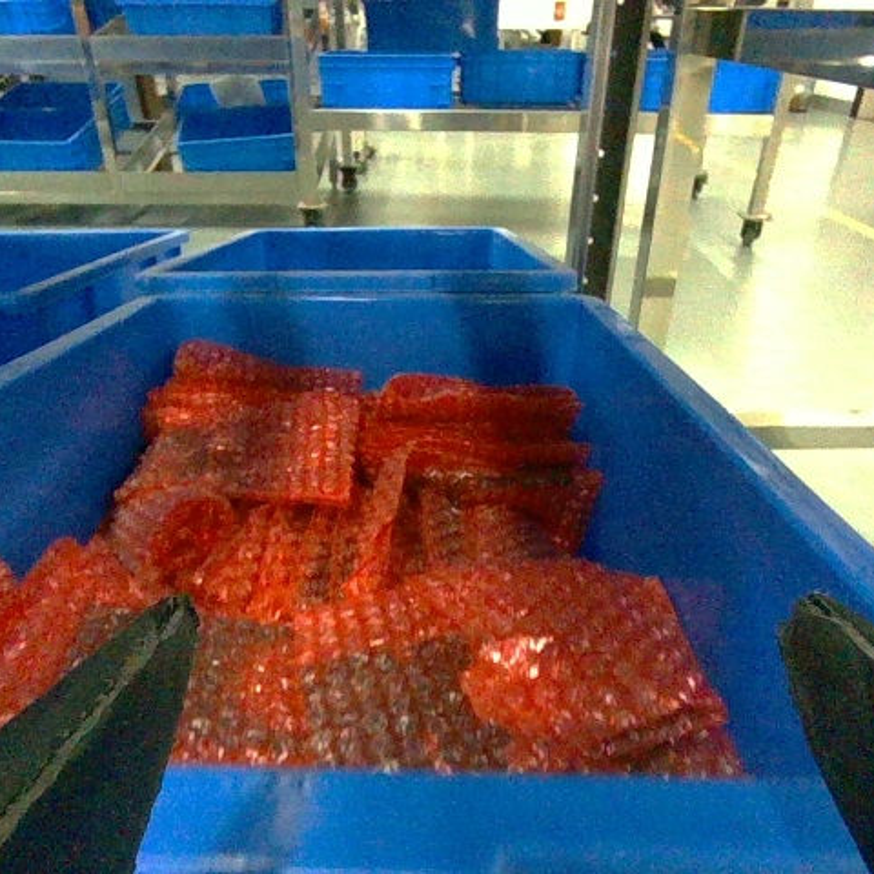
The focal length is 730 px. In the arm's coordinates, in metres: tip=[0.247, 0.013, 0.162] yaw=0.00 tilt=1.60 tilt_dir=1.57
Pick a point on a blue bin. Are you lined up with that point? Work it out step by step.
Blue bin: pixel (11, 465)
Spot straight below the gripper: (469, 832)
Error right in the picture ≈ -0.211 m
Error up in the picture ≈ 0.226 m
Picture right, in the arm's axes = (cos(yaw), sin(yaw)) = (cos(0.00), sin(0.00)) = (1.000, 0.000)
Picture up, in the arm's axes = (-sin(yaw), cos(yaw)) = (0.000, 1.000)
Move = error right × picture right + error up × picture up = -0.211 × (1.000, 0.000) + 0.226 × (0.000, 1.000) = (-0.211, 0.226) m
Goal = tip + move = (0.247, 0.013) + (-0.211, 0.226) = (0.036, 0.239) m
Length of the move = √((-0.211)² + 0.226²) = 0.309 m
Lined up (within 0.02 m)? 0.309 ≥ 0.02, so no
